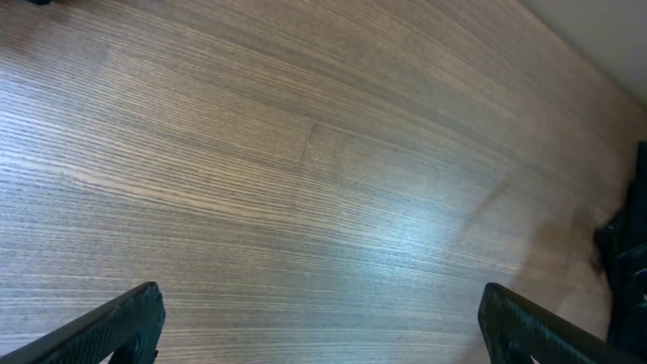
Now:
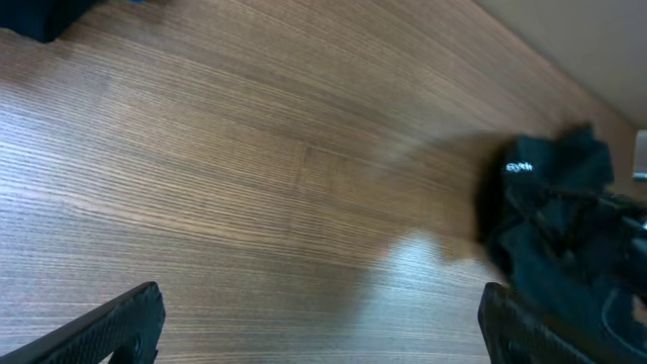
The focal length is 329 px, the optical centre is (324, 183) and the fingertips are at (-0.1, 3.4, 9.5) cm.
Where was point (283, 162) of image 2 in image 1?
[289, 138]
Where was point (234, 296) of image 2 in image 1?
[237, 273]
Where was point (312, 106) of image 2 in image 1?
[319, 81]
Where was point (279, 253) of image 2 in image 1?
[283, 230]
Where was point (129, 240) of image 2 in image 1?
[131, 214]
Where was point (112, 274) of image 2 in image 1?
[114, 247]
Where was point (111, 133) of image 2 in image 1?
[111, 104]
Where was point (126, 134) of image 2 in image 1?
[127, 105]
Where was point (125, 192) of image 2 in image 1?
[126, 165]
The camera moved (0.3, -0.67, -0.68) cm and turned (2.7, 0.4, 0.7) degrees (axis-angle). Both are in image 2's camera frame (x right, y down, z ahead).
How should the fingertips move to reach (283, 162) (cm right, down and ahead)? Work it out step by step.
Same point in image 1: (289, 138)
Lens distortion: small
With the camera's turn undone = (289, 138) rotated by (-2.7, -0.4, -0.7) degrees = (286, 154)
Disparity in y = 154 - 162 = -8 px, too small to triangulate
Depth by eye: about 29.7 cm
Right of the camera = (x - centre x) * depth / focal length = (283 - 324) * 29.7 / 329 = -3.7 cm
Down from the camera = (y - centre y) * depth / focal length = (162 - 183) * 29.7 / 329 = -1.9 cm
Offset = (right, down, depth) - fingertips = (-3.7, -1.9, 29.7) - (-0.1, 3.4, 9.5) = (-3.6, -5.3, 20.2) cm
Between the fingers? no
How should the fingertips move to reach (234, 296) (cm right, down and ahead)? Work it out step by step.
Same point in image 1: (237, 273)
Lens distortion: small
With the camera's turn undone = (237, 273) rotated by (-2.7, -0.4, -0.7) degrees = (234, 291)
Disparity in y = 291 - 296 = -5 px, too small to triangulate
Depth by eye: about 26.5 cm
Right of the camera = (x - centre x) * depth / focal length = (234 - 324) * 26.5 / 329 = -7.2 cm
Down from the camera = (y - centre y) * depth / focal length = (296 - 183) * 26.5 / 329 = 9.1 cm
Offset = (right, down, depth) - fingertips = (-7.2, 9.1, 26.5) - (-0.1, 3.4, 9.5) = (-7.1, 5.7, 17.0) cm
Between the fingers? no
